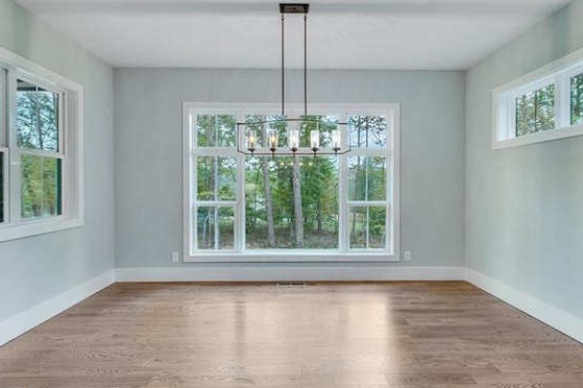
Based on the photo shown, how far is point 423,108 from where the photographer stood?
512 cm

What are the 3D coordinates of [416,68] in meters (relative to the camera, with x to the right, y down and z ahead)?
(1.64, -1.65, 5.00)

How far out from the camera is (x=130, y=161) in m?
5.13

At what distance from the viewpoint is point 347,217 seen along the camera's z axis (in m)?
5.29

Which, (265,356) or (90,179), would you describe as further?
(90,179)

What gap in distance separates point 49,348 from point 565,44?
4963mm

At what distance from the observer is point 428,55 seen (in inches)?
177

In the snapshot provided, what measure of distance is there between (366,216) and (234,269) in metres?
1.93

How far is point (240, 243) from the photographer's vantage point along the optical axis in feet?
17.3

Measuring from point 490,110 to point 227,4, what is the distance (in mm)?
3230

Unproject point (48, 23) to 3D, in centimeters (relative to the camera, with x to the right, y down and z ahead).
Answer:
(-231, -162, 373)

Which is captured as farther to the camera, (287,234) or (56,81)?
(287,234)

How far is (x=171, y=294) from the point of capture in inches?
180

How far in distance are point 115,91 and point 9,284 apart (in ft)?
9.18

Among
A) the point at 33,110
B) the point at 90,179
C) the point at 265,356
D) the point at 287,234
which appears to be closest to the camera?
the point at 265,356

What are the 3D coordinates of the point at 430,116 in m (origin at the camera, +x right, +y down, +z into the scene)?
(1.86, -1.04, 5.12)

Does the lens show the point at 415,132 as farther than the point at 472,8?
Yes

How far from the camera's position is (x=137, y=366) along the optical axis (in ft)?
9.13

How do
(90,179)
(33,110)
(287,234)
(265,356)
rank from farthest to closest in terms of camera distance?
1. (287,234)
2. (90,179)
3. (33,110)
4. (265,356)

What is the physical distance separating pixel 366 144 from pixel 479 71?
5.42ft

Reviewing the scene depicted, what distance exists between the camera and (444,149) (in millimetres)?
5137

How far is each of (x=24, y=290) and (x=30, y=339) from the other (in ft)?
1.39

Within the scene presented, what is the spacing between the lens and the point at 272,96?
5106mm
